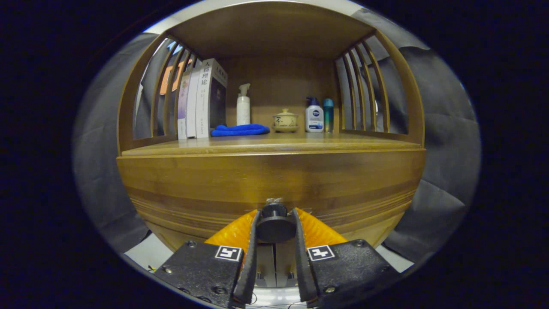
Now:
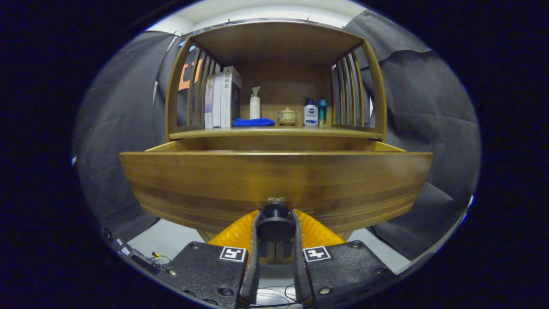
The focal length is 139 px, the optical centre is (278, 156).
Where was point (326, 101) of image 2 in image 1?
[333, 101]
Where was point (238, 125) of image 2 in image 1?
[219, 134]
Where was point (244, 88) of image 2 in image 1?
[231, 87]
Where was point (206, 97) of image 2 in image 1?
[180, 98]
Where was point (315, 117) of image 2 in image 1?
[320, 121]
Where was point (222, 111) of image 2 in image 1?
[198, 116]
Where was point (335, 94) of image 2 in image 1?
[344, 92]
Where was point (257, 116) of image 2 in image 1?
[246, 121]
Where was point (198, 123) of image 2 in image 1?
[170, 133]
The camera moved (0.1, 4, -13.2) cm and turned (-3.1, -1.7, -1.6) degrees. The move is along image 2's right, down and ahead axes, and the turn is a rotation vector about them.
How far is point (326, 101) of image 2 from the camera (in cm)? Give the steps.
Match in image 1: (333, 101)
Lens distortion: too large to triangulate
Depth by eye ≈ 56.4 cm
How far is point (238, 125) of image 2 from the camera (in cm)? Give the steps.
Match in image 1: (219, 134)
Lens distortion: too large to triangulate
Depth by eye ≈ 44.6 cm
